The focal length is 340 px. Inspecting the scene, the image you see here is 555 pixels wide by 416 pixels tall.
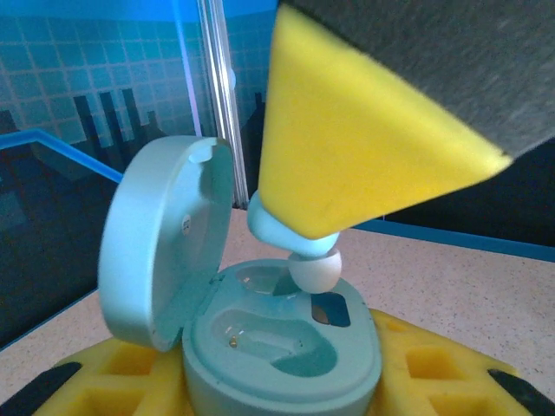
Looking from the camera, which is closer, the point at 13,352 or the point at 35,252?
the point at 13,352

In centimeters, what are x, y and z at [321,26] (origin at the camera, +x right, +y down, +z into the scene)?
(0.5, -2.1, 3.9)

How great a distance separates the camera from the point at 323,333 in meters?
0.06

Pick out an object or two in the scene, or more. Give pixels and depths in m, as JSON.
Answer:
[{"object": "light blue charging case", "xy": [282, 347], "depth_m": 0.065}]

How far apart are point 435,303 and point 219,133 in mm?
564

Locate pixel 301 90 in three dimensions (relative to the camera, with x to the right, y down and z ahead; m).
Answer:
(0.003, -0.015, 0.043)

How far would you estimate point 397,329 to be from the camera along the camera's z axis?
7.2 cm

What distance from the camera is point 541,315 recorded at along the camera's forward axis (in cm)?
41.2

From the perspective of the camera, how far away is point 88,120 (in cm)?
53.2

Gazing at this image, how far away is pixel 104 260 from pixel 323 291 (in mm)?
50

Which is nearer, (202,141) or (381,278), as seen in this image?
(202,141)

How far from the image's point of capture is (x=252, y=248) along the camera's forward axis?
0.63 metres

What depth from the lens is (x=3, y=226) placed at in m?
0.45

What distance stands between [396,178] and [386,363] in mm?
35

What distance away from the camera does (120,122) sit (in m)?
0.58

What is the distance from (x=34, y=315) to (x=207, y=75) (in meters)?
0.55

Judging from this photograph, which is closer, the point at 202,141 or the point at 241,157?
the point at 202,141

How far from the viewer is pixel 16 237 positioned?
466 millimetres
